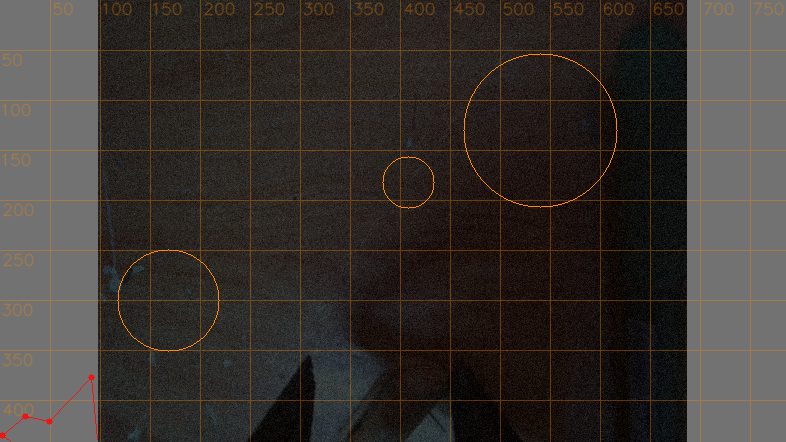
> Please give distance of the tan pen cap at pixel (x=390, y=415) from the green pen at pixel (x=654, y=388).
2.8 in
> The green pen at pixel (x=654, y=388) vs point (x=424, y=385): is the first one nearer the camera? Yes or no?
Yes
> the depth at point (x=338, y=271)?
4.4 in
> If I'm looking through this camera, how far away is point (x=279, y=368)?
4.8 in
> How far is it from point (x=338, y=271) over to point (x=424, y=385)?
1.8 in
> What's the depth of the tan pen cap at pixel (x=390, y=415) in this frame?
3.8 in
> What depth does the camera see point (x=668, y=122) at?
2.7 in
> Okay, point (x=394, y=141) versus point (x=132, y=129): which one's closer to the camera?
Point (x=394, y=141)
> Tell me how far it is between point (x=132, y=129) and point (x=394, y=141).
5.5 in
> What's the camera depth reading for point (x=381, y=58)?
4.0 in
